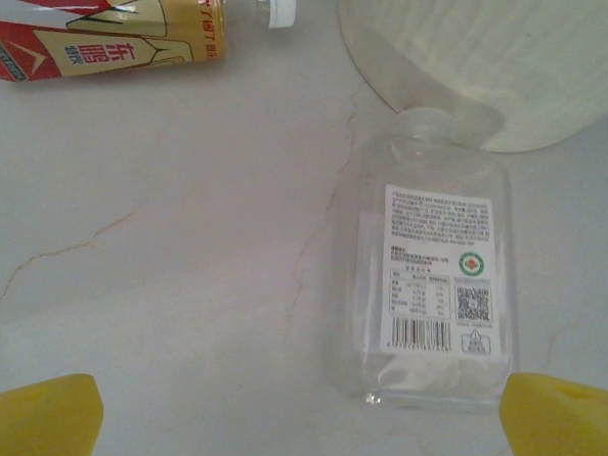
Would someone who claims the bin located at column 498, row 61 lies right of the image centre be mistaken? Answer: no
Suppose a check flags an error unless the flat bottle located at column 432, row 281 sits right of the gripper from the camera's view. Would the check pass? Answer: yes
